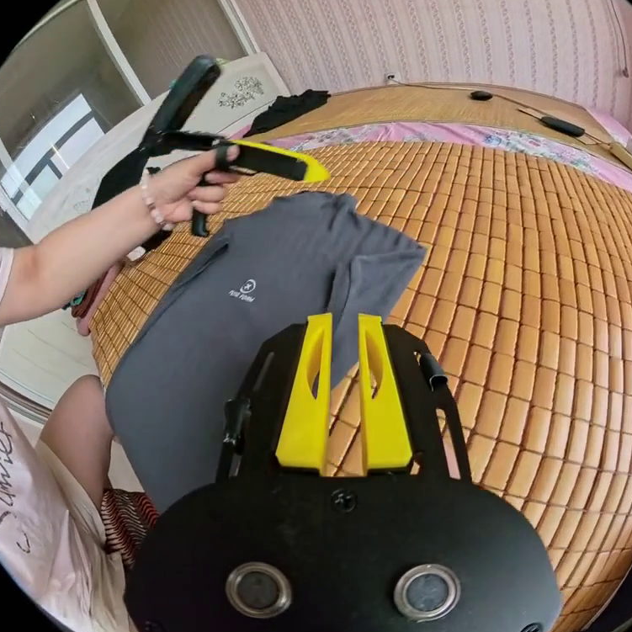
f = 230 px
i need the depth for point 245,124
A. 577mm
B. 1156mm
B.
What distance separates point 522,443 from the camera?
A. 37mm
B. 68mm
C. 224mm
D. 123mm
D.
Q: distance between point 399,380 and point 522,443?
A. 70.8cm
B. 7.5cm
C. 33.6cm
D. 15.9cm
D.
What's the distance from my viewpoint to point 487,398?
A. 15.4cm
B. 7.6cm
A.
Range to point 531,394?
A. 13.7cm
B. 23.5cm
A.
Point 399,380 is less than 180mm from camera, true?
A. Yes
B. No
A.
